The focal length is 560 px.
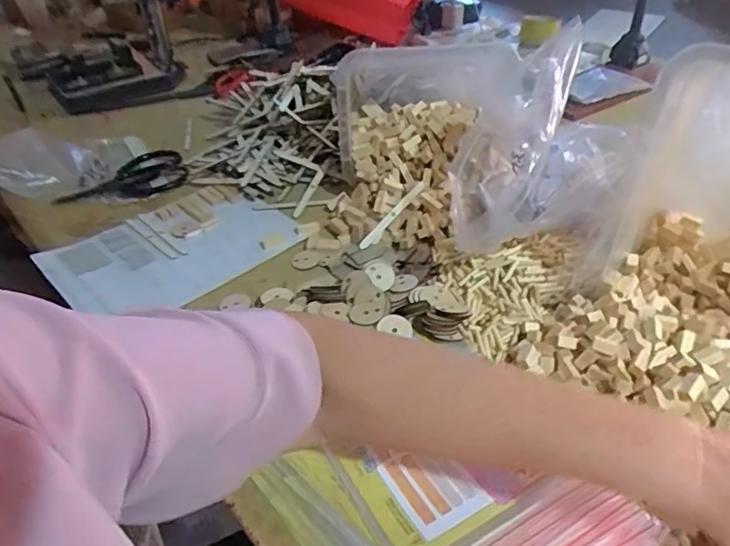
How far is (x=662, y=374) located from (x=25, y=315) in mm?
458

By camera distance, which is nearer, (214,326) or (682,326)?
(214,326)

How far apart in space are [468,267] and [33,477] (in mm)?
493

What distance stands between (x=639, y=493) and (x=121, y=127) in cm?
91.9

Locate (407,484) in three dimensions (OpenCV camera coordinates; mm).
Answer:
(32, 159, 422)

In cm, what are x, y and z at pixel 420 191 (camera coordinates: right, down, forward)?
(7.1, -10.4, 71.5)

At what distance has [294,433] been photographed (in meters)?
0.325

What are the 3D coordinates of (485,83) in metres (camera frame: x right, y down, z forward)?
(0.207, -0.327, 0.967)

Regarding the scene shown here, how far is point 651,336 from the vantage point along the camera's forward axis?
0.506 meters

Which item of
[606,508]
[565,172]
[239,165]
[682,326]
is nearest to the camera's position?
[606,508]

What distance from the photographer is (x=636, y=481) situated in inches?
11.56

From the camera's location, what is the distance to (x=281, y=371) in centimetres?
31.1

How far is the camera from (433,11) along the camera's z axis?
1.437m

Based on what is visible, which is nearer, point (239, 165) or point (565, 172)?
point (565, 172)

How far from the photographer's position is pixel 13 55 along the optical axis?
1.270m

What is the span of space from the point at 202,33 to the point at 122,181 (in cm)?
63.0

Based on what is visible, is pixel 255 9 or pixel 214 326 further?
pixel 255 9

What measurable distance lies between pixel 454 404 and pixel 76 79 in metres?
0.909

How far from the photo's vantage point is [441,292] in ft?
1.951

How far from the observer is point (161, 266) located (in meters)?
0.676

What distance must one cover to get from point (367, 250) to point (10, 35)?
1151 mm

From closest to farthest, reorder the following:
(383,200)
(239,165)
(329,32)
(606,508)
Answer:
(606,508)
(383,200)
(239,165)
(329,32)

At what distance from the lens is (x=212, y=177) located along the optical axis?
798 millimetres
